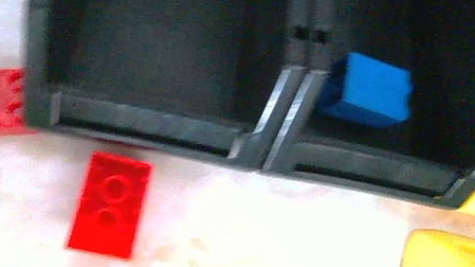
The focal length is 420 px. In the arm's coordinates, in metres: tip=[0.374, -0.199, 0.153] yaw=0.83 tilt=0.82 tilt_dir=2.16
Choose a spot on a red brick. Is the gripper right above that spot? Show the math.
Red brick: at (109, 205)
Where the gripper would land: (135, 243)
Gap right in the image ≈ -0.014 m
Gap up in the image ≈ 0.018 m
Image right, in the arm's axes = (cos(yaw), sin(yaw)) = (cos(0.83), sin(0.83)) = (0.675, 0.738)
Image up, in the arm's axes = (-sin(yaw), cos(yaw)) = (-0.738, 0.675)
Move = gap right * image right + gap up * image up = -0.014 * (0.675, 0.738) + 0.018 * (-0.738, 0.675) = (-0.023, 0.002) m
Goal = tip + move = (0.374, -0.199) + (-0.023, 0.002) = (0.351, -0.197) m
Distance to move = sqrt((-0.023)^2 + 0.002^2) = 0.023 m
Lined up (within 0.02 m)? 0.023 >= 0.02, so no
